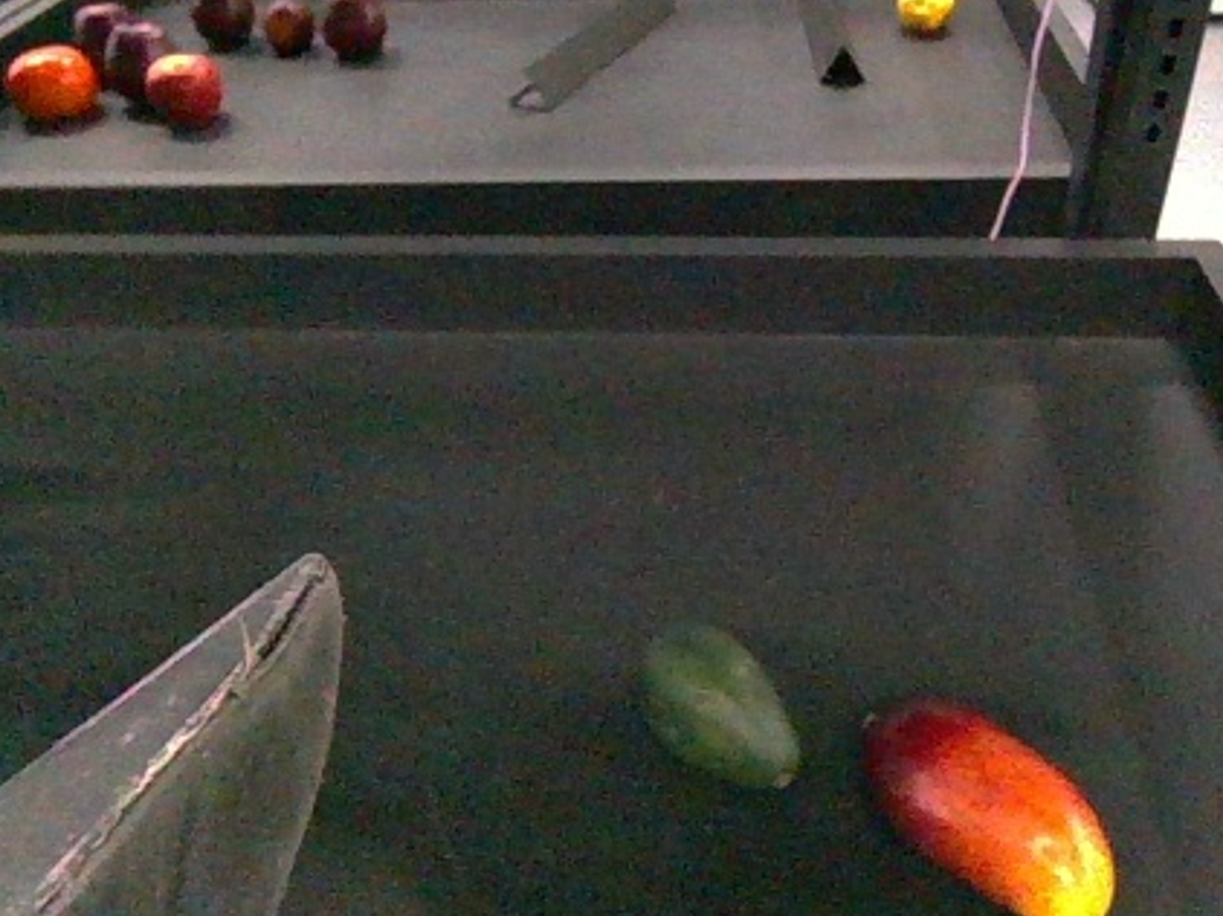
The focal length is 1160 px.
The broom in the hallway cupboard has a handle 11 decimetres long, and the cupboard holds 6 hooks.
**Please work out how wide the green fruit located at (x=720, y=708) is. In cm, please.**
To grasp the green fruit located at (x=720, y=708), the gripper must open about 5.6 cm.

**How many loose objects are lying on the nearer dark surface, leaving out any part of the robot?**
There are two loose objects on the nearer surface.

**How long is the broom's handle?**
11 decimetres

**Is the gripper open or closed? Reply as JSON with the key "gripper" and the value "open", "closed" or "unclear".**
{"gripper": "unclear"}

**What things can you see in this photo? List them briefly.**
Fruit-like objects, dark shelf and tray, clear gripper finger, pinkish cord

